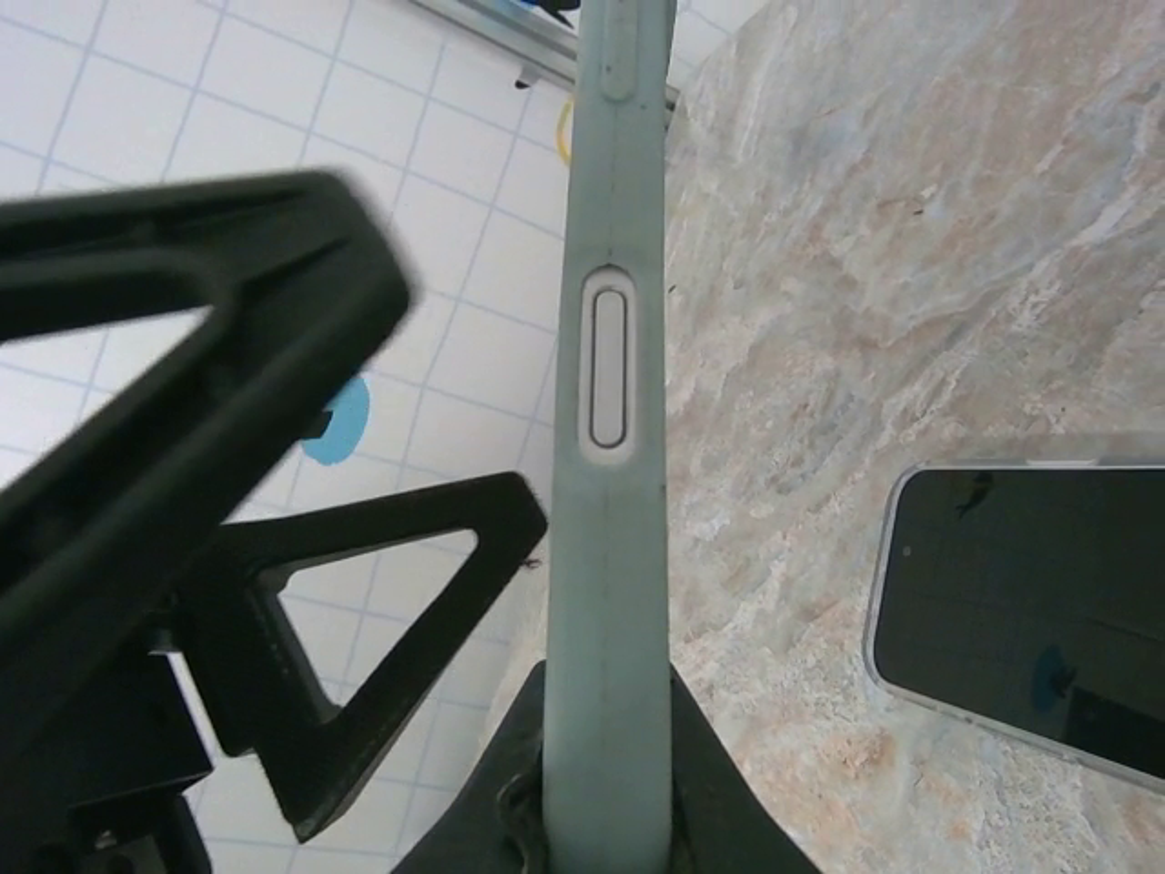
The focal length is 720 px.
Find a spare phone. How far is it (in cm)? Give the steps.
Pixel: (1029, 610)
Edges: (1013, 734), (1016, 463)
Span in the image = √((1016 − 1013)² + (734 − 463)²) = 271 px
Real span ≈ 7.3 cm
Distance from the camera = focal length × real span ÷ span in the image = 720 × 7.3 ÷ 271 = 19.4 cm
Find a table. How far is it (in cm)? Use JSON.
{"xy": [874, 219], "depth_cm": 32.0}
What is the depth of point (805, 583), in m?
0.291
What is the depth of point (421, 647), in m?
0.143
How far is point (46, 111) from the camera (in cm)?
53.0
